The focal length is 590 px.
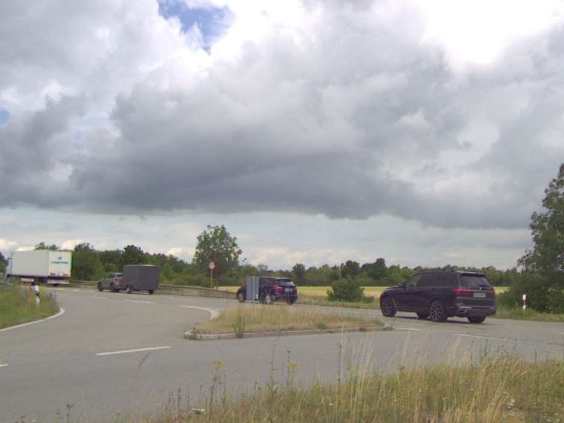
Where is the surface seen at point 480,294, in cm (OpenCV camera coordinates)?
(661, 268, 1943)

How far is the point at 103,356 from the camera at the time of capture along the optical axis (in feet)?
32.4

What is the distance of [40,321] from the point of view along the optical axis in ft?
54.1

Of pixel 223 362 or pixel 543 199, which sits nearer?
pixel 223 362

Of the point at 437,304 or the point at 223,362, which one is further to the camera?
the point at 437,304

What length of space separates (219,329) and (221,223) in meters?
45.1

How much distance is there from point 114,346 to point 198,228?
47.4m

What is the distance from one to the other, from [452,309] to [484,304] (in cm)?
104

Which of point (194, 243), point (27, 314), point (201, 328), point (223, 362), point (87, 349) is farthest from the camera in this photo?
point (194, 243)

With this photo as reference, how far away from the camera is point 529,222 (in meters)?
34.4

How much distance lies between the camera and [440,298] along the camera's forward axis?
20224mm

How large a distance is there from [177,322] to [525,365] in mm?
10291

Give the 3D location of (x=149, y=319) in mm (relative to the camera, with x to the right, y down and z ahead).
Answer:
(-3827, 3004, 16812)

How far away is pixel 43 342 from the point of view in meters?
11.8

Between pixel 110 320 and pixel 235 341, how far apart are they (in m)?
6.04

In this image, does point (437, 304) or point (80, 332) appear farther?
point (437, 304)

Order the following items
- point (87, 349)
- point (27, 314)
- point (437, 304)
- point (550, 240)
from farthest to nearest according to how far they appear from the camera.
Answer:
point (550, 240), point (437, 304), point (27, 314), point (87, 349)

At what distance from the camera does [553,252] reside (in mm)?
32528

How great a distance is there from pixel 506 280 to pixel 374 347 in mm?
27028

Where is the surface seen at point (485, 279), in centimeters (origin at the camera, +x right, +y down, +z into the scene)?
(692, 224, 1994)

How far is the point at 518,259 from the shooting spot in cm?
3419

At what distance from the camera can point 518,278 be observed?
33827 mm

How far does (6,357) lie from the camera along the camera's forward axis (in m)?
9.69
